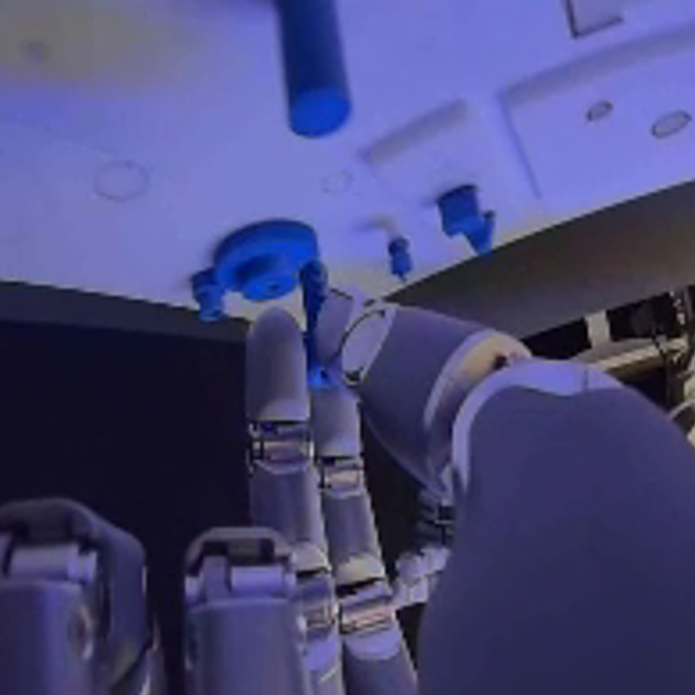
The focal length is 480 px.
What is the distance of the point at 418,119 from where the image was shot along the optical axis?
208 millimetres

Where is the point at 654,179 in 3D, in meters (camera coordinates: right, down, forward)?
(0.198, -0.102, 0.279)

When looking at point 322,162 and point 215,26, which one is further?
point 322,162

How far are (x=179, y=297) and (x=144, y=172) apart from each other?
0.126 metres

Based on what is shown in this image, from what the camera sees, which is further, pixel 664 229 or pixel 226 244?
pixel 664 229

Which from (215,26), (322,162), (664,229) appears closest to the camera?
(215,26)

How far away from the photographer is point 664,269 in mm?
508

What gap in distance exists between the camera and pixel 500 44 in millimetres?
172

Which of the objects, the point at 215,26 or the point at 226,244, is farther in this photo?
the point at 226,244

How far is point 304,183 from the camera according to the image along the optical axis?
236 millimetres

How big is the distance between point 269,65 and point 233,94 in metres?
0.017

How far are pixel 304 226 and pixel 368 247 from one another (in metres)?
0.062

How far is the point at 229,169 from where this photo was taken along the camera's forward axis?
0.694 ft

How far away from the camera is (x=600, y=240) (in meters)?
0.399

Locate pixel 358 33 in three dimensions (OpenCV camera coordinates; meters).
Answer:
(0.001, -0.087, 0.159)

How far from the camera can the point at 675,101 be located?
194 mm

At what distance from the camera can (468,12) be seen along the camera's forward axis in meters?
0.156

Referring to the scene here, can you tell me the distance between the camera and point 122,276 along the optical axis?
26.7cm

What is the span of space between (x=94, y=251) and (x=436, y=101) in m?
0.173

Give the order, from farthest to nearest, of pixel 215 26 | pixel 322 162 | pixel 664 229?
pixel 664 229 → pixel 322 162 → pixel 215 26

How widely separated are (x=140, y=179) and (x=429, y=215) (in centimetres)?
16.3

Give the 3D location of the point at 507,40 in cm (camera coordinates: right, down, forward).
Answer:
(5.6, -9.8, 17.0)

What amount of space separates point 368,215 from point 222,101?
0.402 ft
